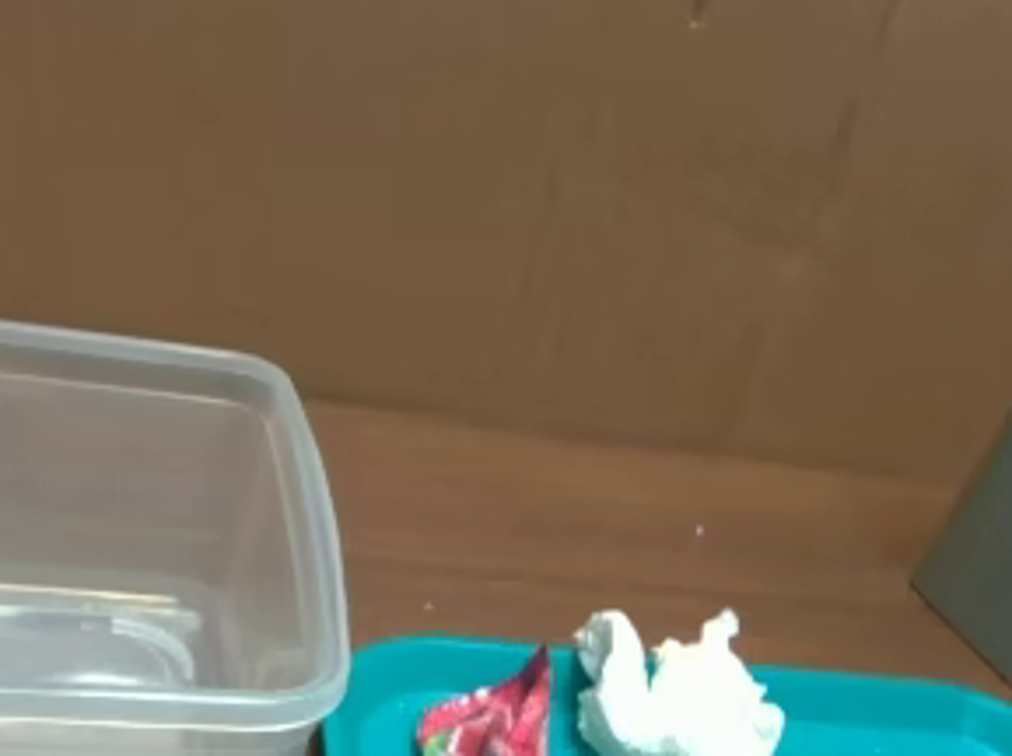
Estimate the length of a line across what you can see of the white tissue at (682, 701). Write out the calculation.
Actual size ≈ 6.5 cm
Edge pixels: (579, 701), (765, 701)
Size in the image = 765 − 579 = 186 px
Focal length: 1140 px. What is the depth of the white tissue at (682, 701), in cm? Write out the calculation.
Distance = focal length × actual size / size in the image = 1140 × 6.5 / 186 = 39.8 cm
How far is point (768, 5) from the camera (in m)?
0.55
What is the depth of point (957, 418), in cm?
69.3
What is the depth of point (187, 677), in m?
0.39
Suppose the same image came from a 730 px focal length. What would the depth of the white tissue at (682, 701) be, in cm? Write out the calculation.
Distance = focal length × actual size / size in the image = 730 × 6.5 / 186 = 25.5 cm
